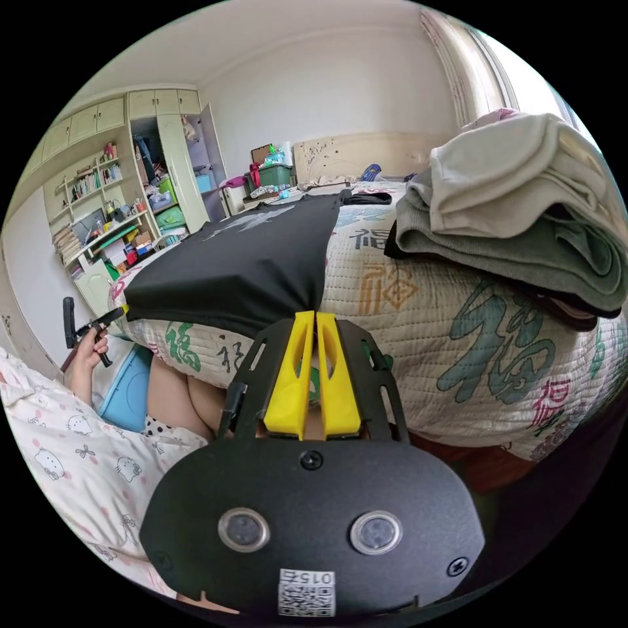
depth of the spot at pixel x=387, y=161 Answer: 2.23 metres
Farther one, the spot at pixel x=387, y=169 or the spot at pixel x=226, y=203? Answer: the spot at pixel x=226, y=203
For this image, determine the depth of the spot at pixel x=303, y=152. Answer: 2.59 metres
